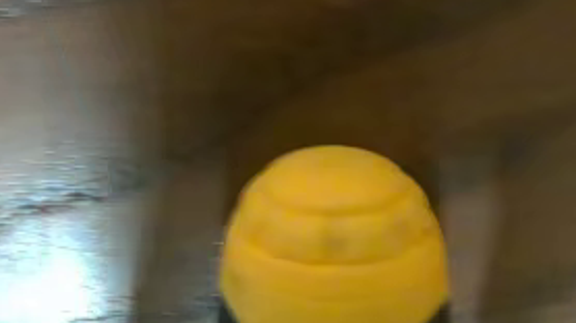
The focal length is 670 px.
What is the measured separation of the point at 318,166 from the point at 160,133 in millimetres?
25

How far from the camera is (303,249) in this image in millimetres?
68

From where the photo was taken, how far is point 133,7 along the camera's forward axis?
0.08 metres

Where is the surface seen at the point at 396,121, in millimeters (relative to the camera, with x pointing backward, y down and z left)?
(-89, -5, -14)

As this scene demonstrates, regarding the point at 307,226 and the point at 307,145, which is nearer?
the point at 307,226

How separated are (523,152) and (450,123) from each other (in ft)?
0.04

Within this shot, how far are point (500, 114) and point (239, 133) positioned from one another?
34 mm

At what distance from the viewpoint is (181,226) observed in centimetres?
9.3

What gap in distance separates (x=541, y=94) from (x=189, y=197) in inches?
1.92

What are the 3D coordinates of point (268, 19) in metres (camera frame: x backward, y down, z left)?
(-0.085, -0.017, 0.002)

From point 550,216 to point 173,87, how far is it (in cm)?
5.5

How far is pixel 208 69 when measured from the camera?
0.284ft

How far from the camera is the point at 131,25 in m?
0.09

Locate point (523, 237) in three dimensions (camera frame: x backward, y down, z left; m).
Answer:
(-0.095, 0.011, -0.034)

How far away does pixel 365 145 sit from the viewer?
0.295 ft

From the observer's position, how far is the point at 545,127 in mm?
90

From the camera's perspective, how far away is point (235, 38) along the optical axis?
8.5 centimetres

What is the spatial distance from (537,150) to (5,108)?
0.230 feet

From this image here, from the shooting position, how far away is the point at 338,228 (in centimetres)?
6.9
